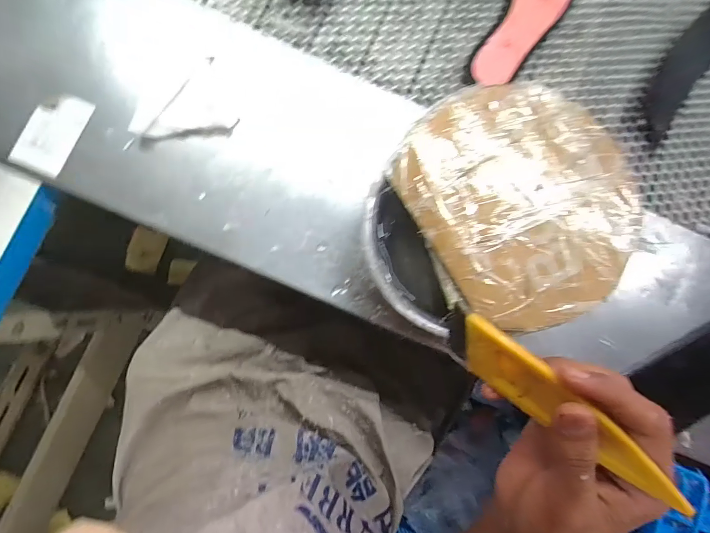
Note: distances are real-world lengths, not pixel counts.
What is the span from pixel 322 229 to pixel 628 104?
1.358 feet

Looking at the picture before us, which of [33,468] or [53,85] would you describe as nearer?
[53,85]

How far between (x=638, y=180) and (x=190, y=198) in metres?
0.526

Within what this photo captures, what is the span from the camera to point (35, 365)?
101.9cm

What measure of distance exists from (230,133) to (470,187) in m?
0.254

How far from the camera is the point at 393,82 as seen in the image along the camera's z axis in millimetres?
430

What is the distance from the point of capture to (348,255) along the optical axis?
0.376 metres

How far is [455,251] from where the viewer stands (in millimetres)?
313

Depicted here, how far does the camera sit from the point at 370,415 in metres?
0.440

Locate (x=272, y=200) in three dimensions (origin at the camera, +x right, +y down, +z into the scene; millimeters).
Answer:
(-87, -70, 378)

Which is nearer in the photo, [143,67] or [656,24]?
[143,67]

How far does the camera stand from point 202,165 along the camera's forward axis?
0.374m

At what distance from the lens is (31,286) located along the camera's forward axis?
96.3 cm

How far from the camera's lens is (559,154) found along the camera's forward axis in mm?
329

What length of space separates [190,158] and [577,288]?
0.394m

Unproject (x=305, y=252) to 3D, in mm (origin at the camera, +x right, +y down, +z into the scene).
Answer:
(-52, -14, 373)

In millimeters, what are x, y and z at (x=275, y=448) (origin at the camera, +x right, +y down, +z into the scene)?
(-87, 198, 389)

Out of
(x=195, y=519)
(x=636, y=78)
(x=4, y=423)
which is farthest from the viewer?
(x=4, y=423)

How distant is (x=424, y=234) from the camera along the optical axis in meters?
0.320

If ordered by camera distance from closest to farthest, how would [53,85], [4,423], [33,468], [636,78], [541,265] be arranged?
1. [541,265]
2. [53,85]
3. [636,78]
4. [33,468]
5. [4,423]

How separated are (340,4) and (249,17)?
11.0 centimetres

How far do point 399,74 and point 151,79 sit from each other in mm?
275

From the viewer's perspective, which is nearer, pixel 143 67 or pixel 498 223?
pixel 498 223
